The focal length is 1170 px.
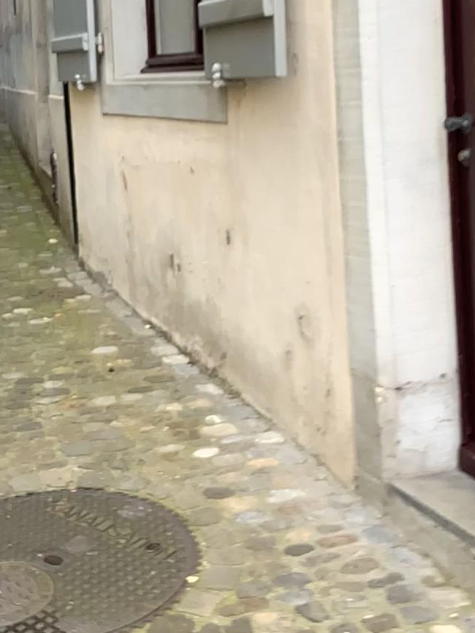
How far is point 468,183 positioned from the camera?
2.91 meters

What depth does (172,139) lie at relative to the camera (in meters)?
4.18

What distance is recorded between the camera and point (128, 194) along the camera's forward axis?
4.82 metres

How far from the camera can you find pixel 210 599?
2710 mm

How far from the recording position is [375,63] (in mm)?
2821

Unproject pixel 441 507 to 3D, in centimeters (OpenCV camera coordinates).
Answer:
(47, 44, 284)

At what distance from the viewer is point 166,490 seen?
322cm

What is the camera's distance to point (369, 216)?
9.51ft

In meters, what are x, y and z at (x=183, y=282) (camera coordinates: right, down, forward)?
(-0.20, -0.13, 4.29)

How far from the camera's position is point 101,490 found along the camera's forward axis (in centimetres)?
323

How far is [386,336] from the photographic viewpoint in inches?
117
